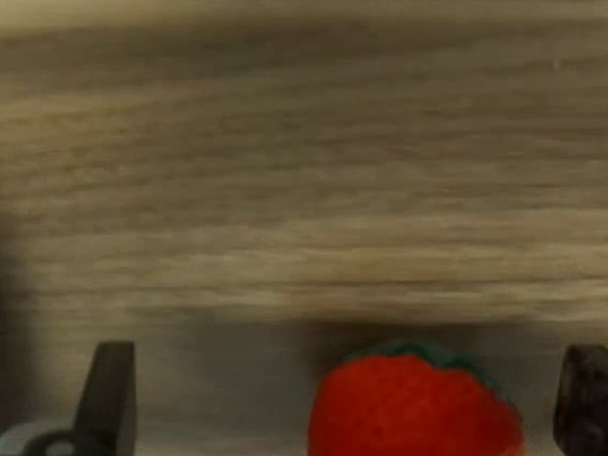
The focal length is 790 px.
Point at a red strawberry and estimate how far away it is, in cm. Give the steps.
Location: (415, 434)
Endpoints: (308, 440), (522, 449)
Span in the image = sqrt((522 - 308)^2 + (449 - 440)^2) = 214 px
Physical span ≈ 4.4 cm
Depth = focal length * physical span / span in the image = 790 * 4.4 / 214 = 16.2 cm
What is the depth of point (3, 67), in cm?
15.5
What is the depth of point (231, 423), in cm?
19.6
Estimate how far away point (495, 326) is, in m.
0.18
